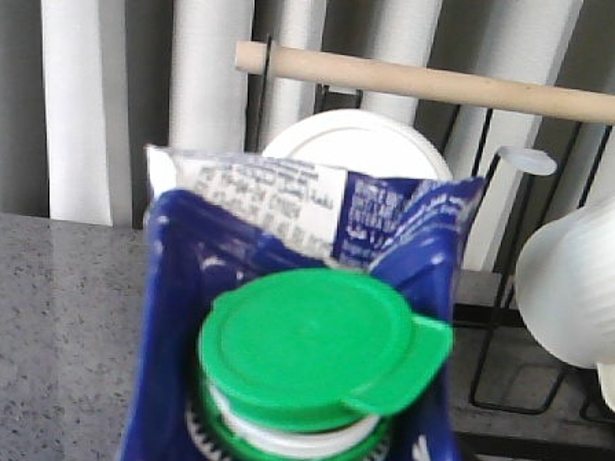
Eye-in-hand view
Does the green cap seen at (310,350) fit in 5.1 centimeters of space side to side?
Yes.
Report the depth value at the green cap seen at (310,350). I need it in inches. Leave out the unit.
3.4
